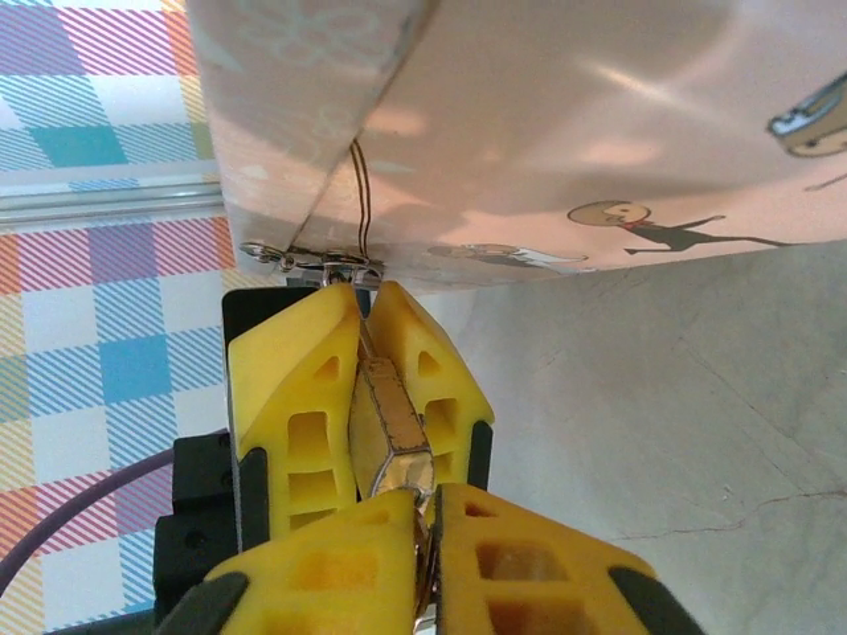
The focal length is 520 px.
The forward offset of the padlock near x=393, y=426 from the gripper's fingertips along the gripper's pointing direction is 0.4in.
The lateral and vertical move bringing the gripper in line with the padlock near x=393, y=426 is 0.2in to the left and 0.5in up.
The separation between the fingertips and the key near x=421, y=500 measures 0.3in.
